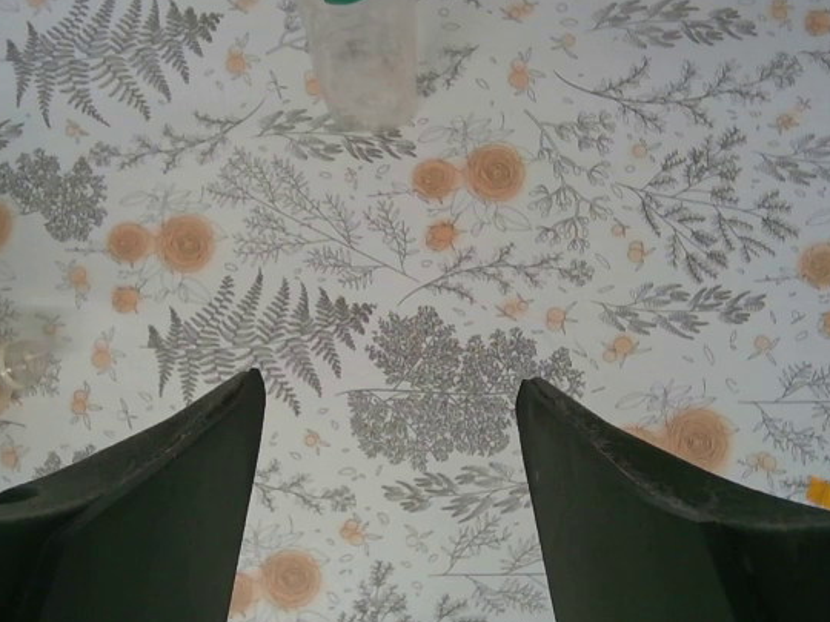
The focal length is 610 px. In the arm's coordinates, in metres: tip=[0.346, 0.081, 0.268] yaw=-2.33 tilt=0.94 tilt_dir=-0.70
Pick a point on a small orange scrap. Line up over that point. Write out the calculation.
Small orange scrap: pixel (824, 490)
Going straight down, the gripper lands at: (421, 365)
Gap right in the picture ~ 0.260 m
Gap up in the picture ~ -0.078 m
Picture right, in the arm's axes = (cos(yaw), sin(yaw)) = (cos(-2.33), sin(-2.33)) = (-0.688, -0.725)
Picture up, in the arm's axes = (-sin(yaw), cos(yaw)) = (0.725, -0.688)
Move = gap right * picture right + gap up * picture up = 0.260 * (-0.688, -0.725) + (-0.078) * (0.725, -0.688) = (-0.235, -0.135) m
Goal = tip + move = (0.346, 0.081) + (-0.235, -0.135) = (0.111, -0.054) m
Length of the move = sqrt((-0.235)**2 + (-0.135)**2) = 0.271 m
Lined up before the move (within 0.02 m)? 0.271 >= 0.02, so no
